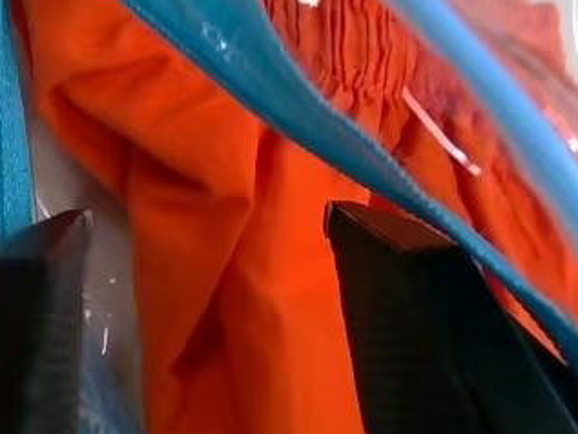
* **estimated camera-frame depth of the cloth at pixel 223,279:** 12.9 centimeters.
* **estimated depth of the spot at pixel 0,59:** 10.5 centimeters.
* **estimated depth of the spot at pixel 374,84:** 17.2 centimeters.
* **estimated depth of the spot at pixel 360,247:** 8.9 centimeters.
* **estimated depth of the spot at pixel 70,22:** 12.2 centimeters.
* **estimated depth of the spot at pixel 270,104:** 8.9 centimeters.
